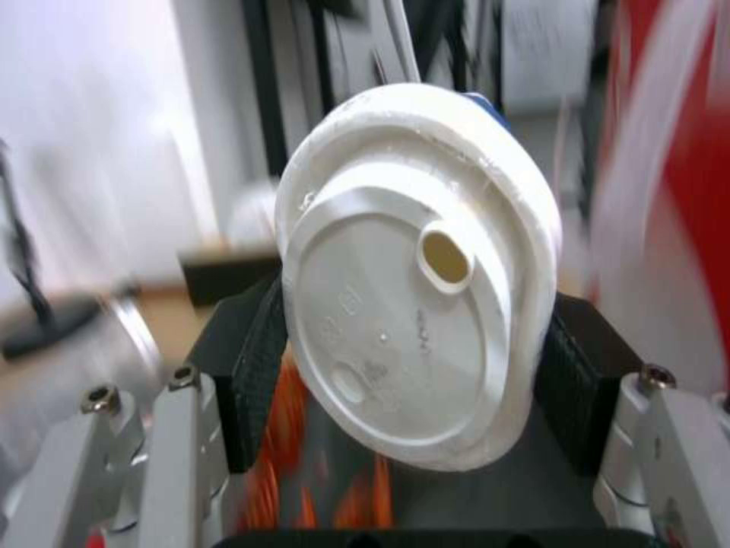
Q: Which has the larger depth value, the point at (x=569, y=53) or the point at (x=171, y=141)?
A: The point at (x=569, y=53)
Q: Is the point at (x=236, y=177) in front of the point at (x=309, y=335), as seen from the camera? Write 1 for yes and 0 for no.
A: 0
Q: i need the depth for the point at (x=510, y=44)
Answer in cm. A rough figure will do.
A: Approximately 222 cm
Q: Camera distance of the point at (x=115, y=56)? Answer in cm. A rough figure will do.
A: Approximately 66 cm
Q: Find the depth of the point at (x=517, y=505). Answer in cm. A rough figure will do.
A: Approximately 30 cm
